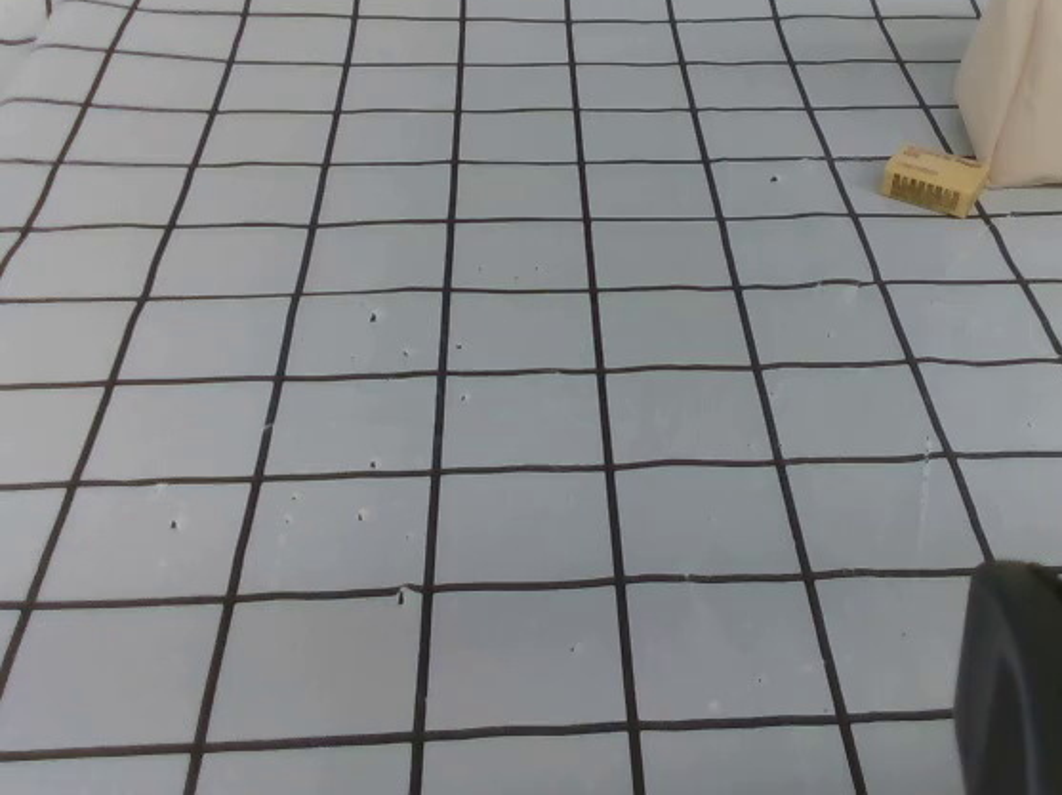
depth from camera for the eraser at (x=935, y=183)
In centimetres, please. 43.4 cm
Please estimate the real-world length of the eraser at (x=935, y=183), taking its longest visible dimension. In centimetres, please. 3.6 cm
